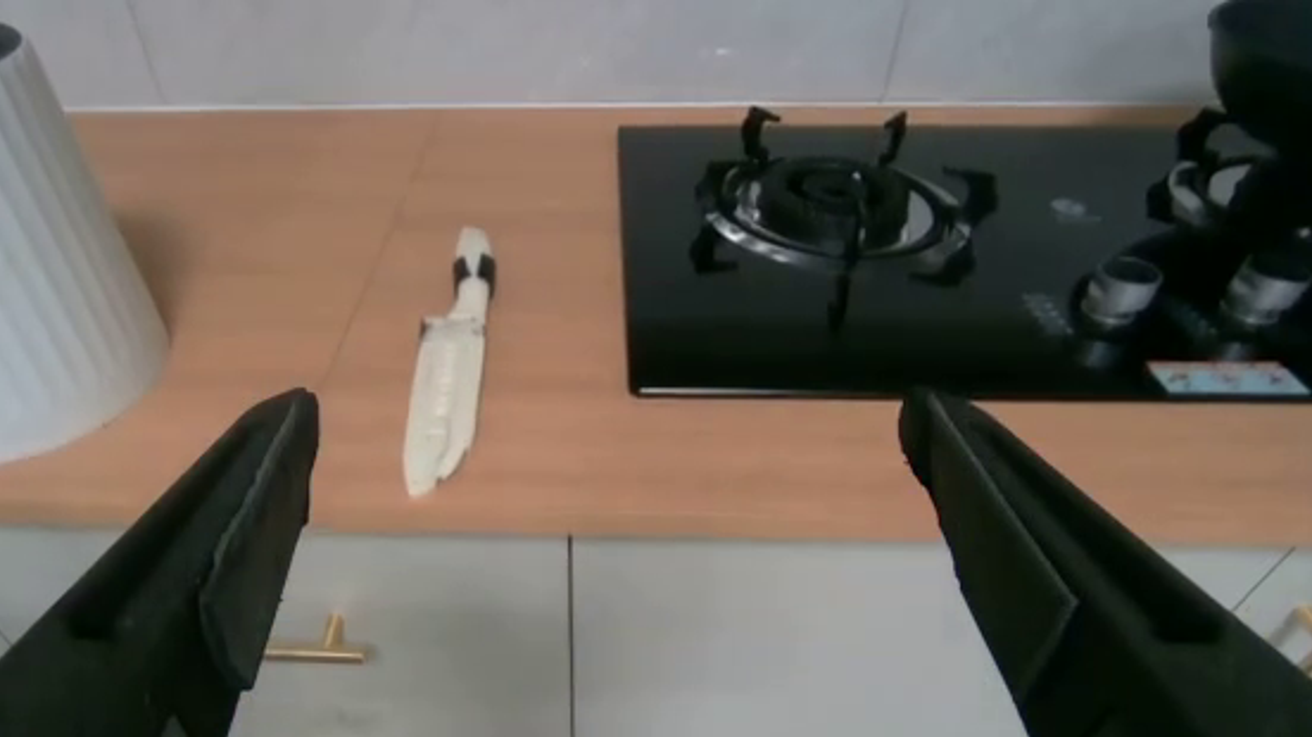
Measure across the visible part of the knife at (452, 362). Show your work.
Real span: about 4.1 cm
Opposite edges: (417, 358), (483, 367)
Apparent span = sqrt((483 - 417)^2 + (367 - 358)^2) = 67 px
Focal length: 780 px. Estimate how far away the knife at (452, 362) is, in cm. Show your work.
Distance from the camera = focal length * real span / apparent span = 780 * 4.1 / 67 = 47.7 cm
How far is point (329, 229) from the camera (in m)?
0.612
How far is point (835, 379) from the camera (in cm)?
48.3
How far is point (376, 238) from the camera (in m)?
0.600
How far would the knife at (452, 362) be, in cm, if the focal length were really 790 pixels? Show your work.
Distance from the camera = focal length * real span / apparent span = 790 * 4.1 / 67 = 48.3 cm
